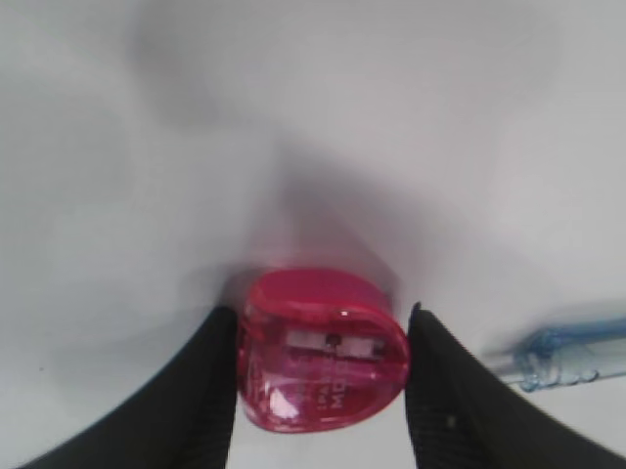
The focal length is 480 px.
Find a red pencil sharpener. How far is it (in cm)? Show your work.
Location: (325, 356)
Edges: (239, 350), (408, 350)
Size in pixels = 408 - 239 = 169 px
Real size ≈ 3.6 cm
Distance = focal length · real size / size in pixels = 480 · 3.6 / 169 = 10.2 cm
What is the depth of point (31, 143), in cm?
9.4
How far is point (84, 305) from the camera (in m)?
0.108
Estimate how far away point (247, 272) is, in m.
0.112
